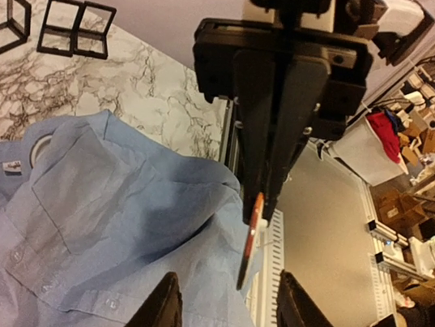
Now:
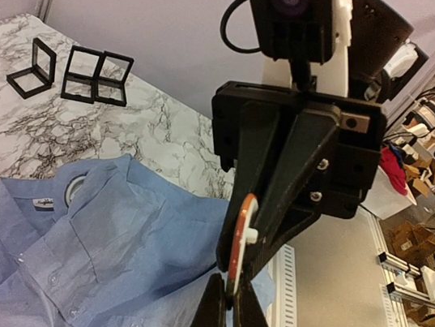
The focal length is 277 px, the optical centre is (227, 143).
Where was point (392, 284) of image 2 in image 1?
[380, 254]
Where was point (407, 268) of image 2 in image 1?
[396, 237]
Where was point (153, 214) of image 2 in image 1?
[130, 176]
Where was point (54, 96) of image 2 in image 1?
[30, 50]
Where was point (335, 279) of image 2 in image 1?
[324, 246]
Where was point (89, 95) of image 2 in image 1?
[68, 48]
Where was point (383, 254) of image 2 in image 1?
[373, 222]
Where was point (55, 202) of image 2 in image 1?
[22, 166]
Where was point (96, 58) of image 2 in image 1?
[76, 8]
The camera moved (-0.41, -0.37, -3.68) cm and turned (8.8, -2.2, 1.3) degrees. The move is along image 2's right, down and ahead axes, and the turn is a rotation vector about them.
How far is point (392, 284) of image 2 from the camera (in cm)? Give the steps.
Match in image 1: (380, 254)
Lens distortion: too large to triangulate
Depth by eye ~ 61.2 cm
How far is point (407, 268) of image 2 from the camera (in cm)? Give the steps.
Match in image 1: (396, 237)
Lens distortion: too large to triangulate
Depth by eye ~ 71.9 cm
